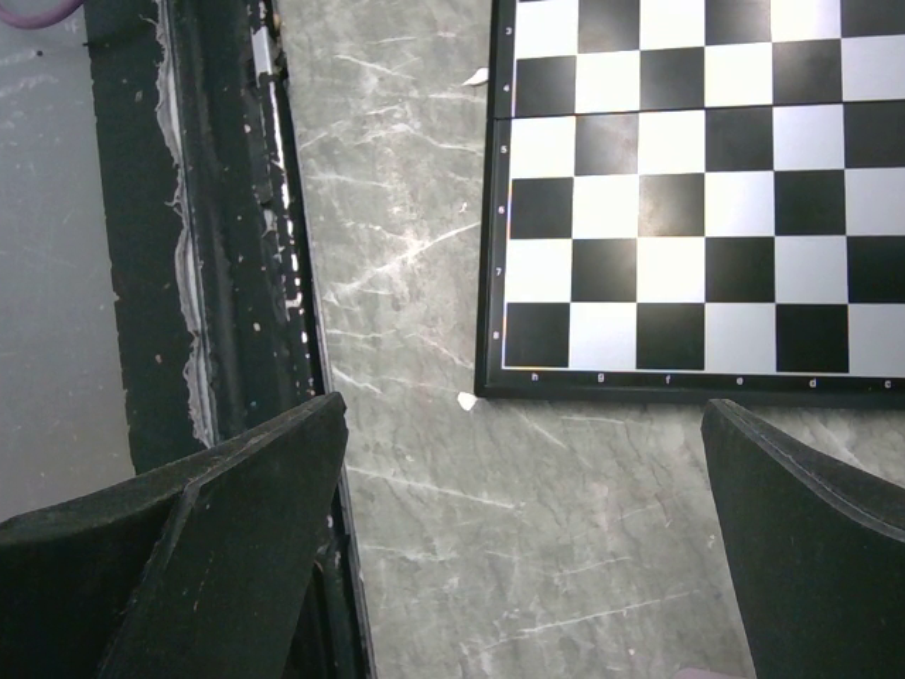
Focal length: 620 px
Does the board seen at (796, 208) lie on the left-hand or right-hand side of the gripper?
Answer: right
How far must the end effector move forward until its tips are level with the board (inches)?
Answer: 5.8
